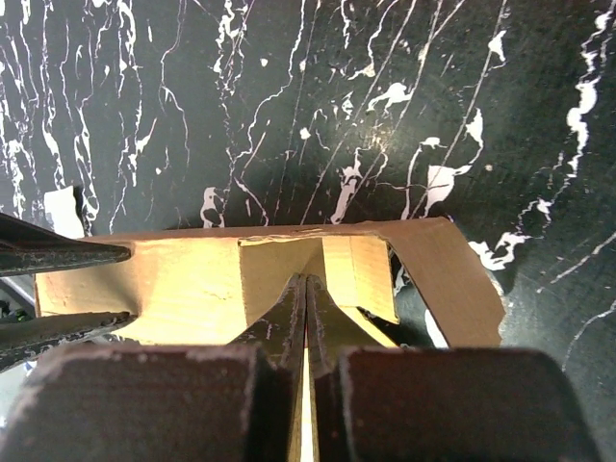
<question>What distance is the spot at pixel (236, 135) from the camera at? Use cm.</question>
<answer>around 24.1 cm</answer>
<question>At what distance from the camera does the spot at pixel (570, 313) appear? Use cm.</question>
<answer>around 16.6 cm</answer>
<question>distance camera the spot at pixel (523, 340)
Use cm.</question>
<answer>around 17.9 cm</answer>
<question>In this image, which is closer: the spot at pixel (587, 237) or the spot at pixel (334, 324)?</question>
<answer>the spot at pixel (334, 324)</answer>
<question>Estimate depth: the spot at pixel (488, 66). Use cm.</question>
<answer>around 16.1 cm</answer>
